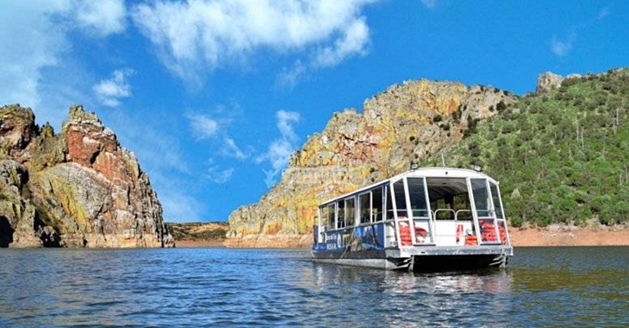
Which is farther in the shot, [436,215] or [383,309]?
[436,215]

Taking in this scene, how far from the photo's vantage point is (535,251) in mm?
65500

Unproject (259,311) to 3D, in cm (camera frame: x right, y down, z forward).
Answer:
(-166, 447, 1788)

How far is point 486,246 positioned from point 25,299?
22.4 metres

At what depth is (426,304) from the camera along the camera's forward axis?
728 inches

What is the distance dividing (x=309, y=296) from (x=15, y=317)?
968 centimetres

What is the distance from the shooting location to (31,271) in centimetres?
3891

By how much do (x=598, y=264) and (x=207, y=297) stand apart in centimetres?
2732

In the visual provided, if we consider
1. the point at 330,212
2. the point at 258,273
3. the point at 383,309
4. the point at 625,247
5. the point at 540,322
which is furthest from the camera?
the point at 625,247

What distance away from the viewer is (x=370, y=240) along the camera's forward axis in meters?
35.8

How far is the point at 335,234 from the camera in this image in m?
43.4

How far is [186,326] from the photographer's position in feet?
49.6

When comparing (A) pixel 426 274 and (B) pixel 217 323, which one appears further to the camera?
(A) pixel 426 274

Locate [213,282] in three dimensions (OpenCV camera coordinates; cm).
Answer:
(-510, 597, 2961)

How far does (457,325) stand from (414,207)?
22.2 meters

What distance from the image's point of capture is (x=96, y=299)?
21.6m

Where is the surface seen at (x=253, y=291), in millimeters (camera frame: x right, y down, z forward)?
(-2522, 5277, 24391)

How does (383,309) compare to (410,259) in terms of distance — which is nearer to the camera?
(383,309)

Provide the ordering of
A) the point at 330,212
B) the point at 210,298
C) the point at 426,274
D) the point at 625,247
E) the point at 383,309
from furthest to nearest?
the point at 625,247 > the point at 330,212 > the point at 426,274 > the point at 210,298 > the point at 383,309

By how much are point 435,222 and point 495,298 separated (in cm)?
1274

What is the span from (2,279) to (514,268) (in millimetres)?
29581

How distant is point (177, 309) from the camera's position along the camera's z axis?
18609 millimetres

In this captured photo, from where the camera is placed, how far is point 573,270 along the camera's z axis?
3288 cm
